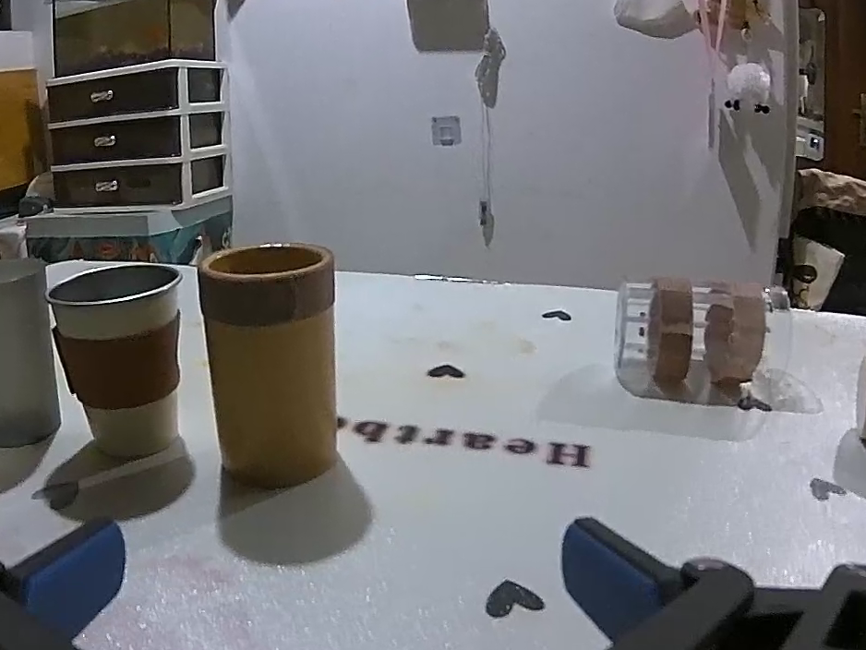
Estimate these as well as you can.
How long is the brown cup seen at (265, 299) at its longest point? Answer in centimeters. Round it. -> 14 cm
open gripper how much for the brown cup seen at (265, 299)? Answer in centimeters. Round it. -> 7 cm
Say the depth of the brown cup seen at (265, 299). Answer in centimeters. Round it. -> 33 cm
